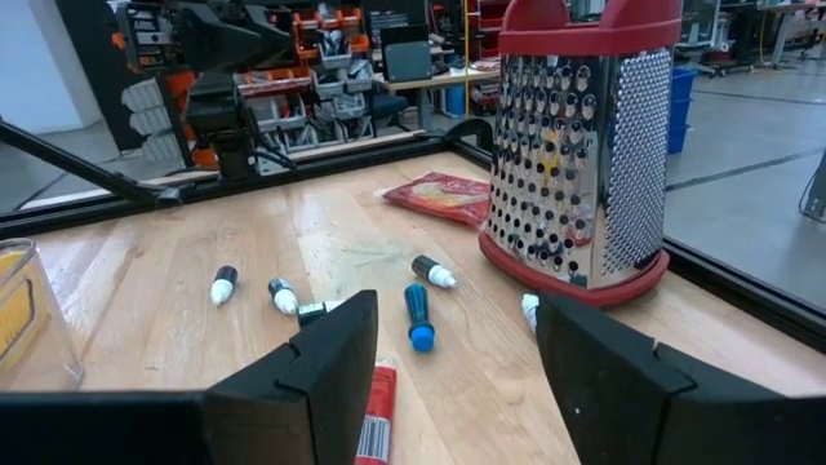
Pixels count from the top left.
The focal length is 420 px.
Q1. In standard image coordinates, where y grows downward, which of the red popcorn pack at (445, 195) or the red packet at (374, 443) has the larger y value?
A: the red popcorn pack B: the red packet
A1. B: the red packet

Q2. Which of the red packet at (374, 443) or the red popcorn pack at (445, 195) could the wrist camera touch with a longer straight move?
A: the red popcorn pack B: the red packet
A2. A: the red popcorn pack

